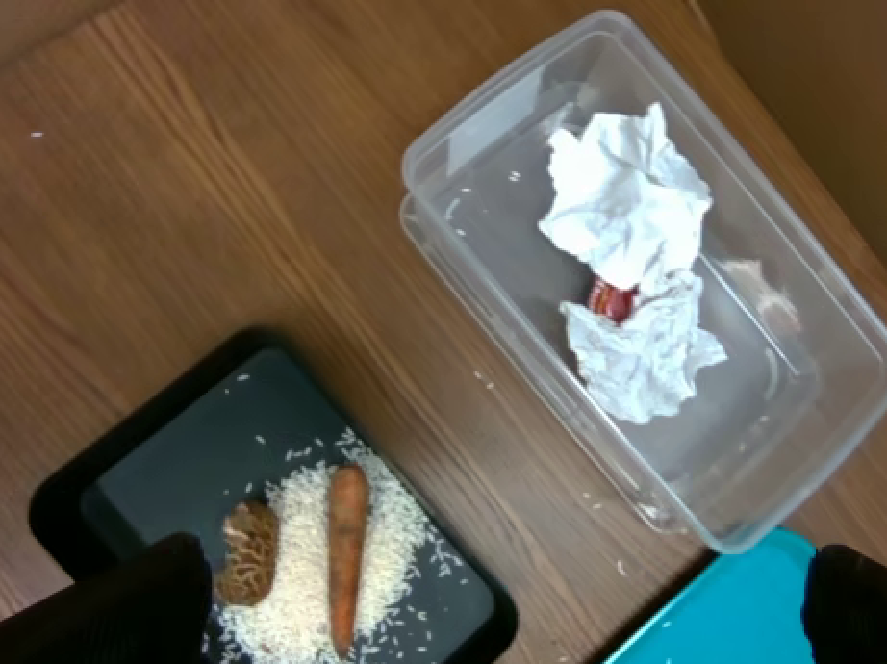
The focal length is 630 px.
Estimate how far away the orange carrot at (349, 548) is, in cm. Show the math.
Real span ~ 12.0 cm
Edge pixels: (349, 464), (349, 647)
Apparent span = 647 - 464 = 183 px
Distance from the camera = focal length * real span / apparent span = 630 * 12.0 / 183 = 41.3 cm
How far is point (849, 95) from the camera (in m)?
0.473
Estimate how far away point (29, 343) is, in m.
0.412
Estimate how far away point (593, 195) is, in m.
0.462
